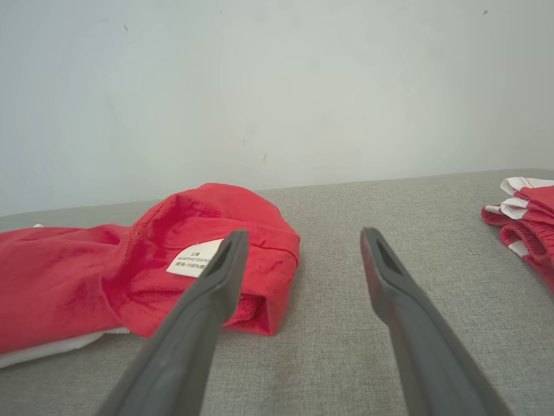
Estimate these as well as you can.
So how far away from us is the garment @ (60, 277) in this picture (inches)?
8.3 inches.
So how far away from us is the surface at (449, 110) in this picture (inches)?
19.2 inches.
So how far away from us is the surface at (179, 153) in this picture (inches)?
23.7 inches.
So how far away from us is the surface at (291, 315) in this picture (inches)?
7.9 inches.
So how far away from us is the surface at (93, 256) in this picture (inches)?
8.7 inches.
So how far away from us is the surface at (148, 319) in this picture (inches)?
6.8 inches.
